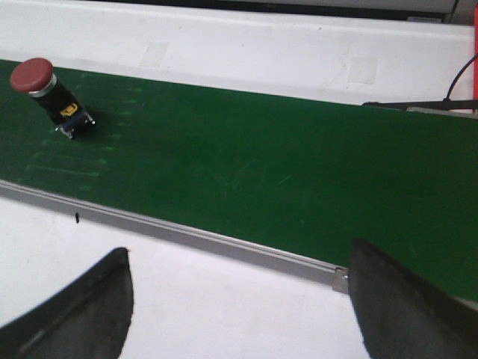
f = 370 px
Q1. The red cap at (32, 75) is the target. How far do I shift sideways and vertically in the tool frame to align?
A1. Left by 18.3 cm, up by 3.5 cm.

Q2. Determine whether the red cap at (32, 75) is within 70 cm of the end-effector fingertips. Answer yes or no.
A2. Yes.

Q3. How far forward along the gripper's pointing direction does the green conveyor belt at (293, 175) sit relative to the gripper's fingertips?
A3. 19.2 cm.

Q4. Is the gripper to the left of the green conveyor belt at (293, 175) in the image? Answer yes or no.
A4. Yes.

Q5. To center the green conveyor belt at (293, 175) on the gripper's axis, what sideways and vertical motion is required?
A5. Right by 4.3 cm, down by 4.2 cm.

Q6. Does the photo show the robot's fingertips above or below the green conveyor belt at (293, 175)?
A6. Below.

